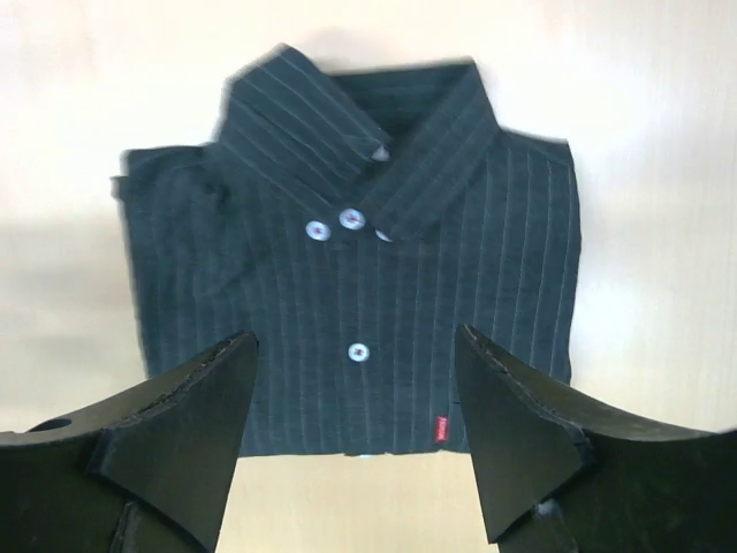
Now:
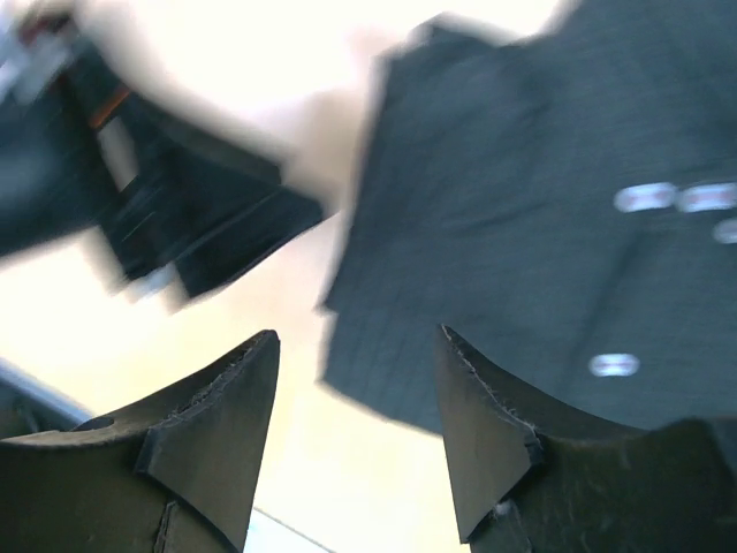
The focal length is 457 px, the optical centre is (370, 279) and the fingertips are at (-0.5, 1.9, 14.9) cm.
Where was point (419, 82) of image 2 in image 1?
[139, 199]
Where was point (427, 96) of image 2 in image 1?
[148, 207]
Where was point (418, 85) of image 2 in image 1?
[139, 202]
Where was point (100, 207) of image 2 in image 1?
out of view
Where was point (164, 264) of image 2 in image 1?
out of view
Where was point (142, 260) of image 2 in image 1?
out of view
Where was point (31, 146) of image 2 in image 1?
out of view
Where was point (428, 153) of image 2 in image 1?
[168, 247]
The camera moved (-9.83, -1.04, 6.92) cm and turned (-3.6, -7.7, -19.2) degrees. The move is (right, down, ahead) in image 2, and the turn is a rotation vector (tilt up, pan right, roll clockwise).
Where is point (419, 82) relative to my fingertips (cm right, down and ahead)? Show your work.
Same point in image 1: (139, 199)
Lens distortion: small
With the camera's turn undone = (139, 199) rotated by (3.6, 7.7, 19.2) degrees = (249, 115)
Shift in x = 249 - 419 = -170 px
Pixels from centre = 249 - 370 = -121 px
Depth = (focal length · move right - pixels from centre · move ahead) / shift = (457 · (-9.83) - (-121) · 6.92) / (-170) = (-4492.31 - (-837.32)) / (-170) = -3654.99 / (-170) = 21.5 cm
Right of the camera = (x - centre x) · depth / focal length = (419 - 370) · 21.5 / 457 = 2.3 cm
Down from the camera = (y - centre y) · depth / focal length = (82 - 279) · 21.5 / 457 = -9.3 cm
Offset = (right, down, depth) - fingertips = (2.3, -9.3, 21.5) - (-0.5, 1.9, 14.9) = (2.8, -11.2, 6.6) cm
Between the fingers? no
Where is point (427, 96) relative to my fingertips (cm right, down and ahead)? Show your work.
Same point in image 1: (148, 207)
Lens distortion: small
With the camera's turn undone = (148, 207) rotated by (3.6, 7.7, 19.2) degrees = (254, 125)
Shift in x = 254 - 427 = -173 px
Pixels from centre = 254 - 370 = -116 px
Depth = (focal length · move right - pixels from centre · move ahead) / shift = (457 · (-9.83) - (-116) · 6.92) / (-173) = (-4492.31 - (-802.72)) / (-173) = -3689.59 / (-173) = 21.3 cm
Right of the camera = (x - centre x) · depth / focal length = (427 - 370) · 21.3 / 457 = 2.7 cm
Down from the camera = (y - centre y) · depth / focal length = (96 - 279) · 21.3 / 457 = -8.5 cm
Offset = (right, down, depth) - fingertips = (2.7, -8.5, 21.3) - (-0.5, 1.9, 14.9) = (3.2, -10.4, 6.4) cm
Between the fingers? no
